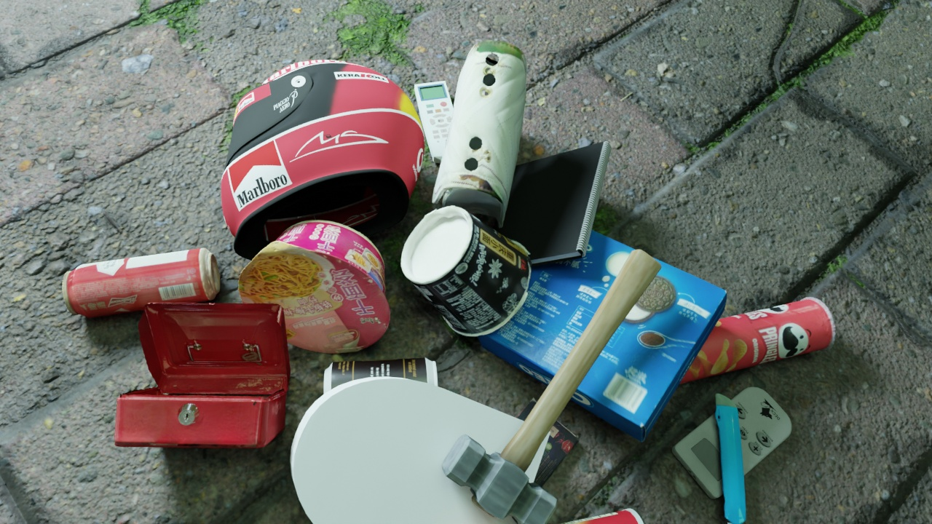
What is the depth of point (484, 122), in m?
0.790
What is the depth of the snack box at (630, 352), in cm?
81.3
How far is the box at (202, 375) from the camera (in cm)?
73.3
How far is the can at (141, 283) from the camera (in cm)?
82.8
